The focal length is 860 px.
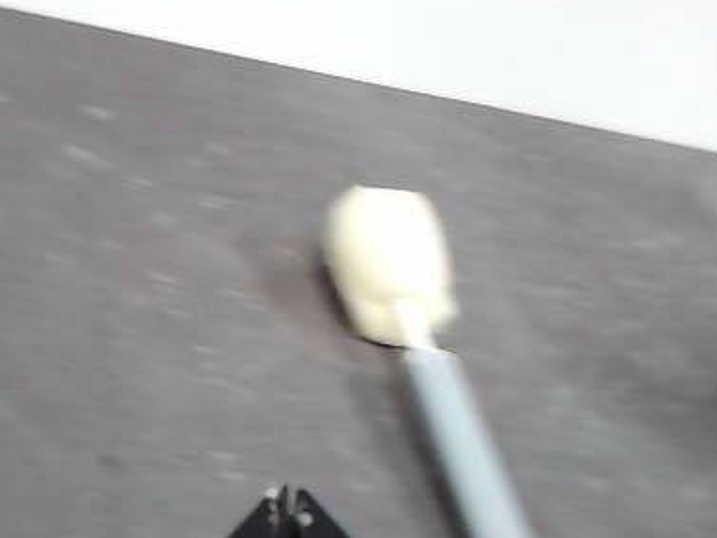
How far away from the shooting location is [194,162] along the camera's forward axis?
54.3 cm

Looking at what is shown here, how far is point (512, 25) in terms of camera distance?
83.3cm

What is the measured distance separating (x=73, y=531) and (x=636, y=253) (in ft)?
1.658

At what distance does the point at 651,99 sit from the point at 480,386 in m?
0.607

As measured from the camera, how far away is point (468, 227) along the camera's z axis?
599 millimetres

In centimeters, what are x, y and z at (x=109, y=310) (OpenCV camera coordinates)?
(-10.9, 1.8, 37.0)

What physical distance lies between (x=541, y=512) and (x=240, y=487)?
0.126 m

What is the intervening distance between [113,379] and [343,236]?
14.2cm

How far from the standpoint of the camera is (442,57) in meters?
0.829

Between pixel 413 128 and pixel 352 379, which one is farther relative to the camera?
pixel 413 128

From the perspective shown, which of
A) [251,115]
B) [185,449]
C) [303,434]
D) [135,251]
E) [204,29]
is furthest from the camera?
[204,29]

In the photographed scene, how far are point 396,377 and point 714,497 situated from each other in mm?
153

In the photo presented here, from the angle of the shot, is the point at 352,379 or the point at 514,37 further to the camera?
the point at 514,37

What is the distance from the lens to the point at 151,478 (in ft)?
0.943

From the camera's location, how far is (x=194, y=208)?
489 mm

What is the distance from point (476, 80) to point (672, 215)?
221 mm

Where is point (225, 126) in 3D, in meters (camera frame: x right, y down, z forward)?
(-0.094, -0.101, 0.616)

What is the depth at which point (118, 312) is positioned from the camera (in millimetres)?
371

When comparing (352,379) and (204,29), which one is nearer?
(352,379)

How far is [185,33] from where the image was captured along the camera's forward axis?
0.738 m

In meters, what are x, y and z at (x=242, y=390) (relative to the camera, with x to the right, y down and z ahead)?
(-0.048, 0.050, 0.351)

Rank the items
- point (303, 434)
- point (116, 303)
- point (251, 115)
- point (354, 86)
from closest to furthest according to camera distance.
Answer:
1. point (303, 434)
2. point (116, 303)
3. point (251, 115)
4. point (354, 86)

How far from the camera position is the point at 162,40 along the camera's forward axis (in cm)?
74.3
